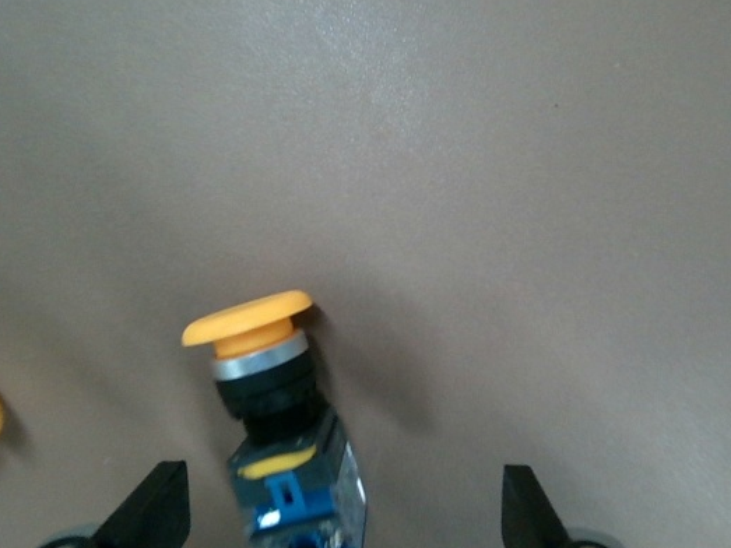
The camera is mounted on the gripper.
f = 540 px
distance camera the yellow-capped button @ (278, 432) It's 15.4 centimeters away.
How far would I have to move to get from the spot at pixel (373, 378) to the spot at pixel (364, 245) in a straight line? It comes to 4.4 centimeters.
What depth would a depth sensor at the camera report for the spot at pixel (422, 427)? The spot at pixel (422, 427) sits about 18.0 centimeters away.
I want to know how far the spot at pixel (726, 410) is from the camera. It's about 17.5 centimeters away.
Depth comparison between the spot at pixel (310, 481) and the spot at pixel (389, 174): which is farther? I think the spot at pixel (389, 174).
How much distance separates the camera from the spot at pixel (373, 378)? Depth: 18.0 centimeters.
